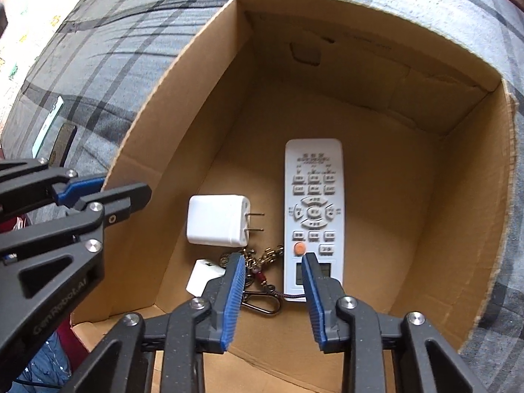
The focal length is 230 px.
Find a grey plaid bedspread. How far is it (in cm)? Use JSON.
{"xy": [109, 52], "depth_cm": 31.3}
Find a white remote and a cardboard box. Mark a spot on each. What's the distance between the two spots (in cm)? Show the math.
White remote: pixel (314, 173), depth ~ 17.6 cm
Cardboard box: pixel (279, 67), depth ~ 20.2 cm
Offset in the image plane ~ 11.5 cm
Depth offset = 20.2 - 17.6 = 2.6 cm
Total distance = sqrt(offset in the image plane**2 + depth offset**2) = sqrt(11.5**2 + 2.6**2) = 11.8 cm
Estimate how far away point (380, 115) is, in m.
0.196
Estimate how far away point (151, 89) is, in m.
0.263
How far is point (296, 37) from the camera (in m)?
0.156
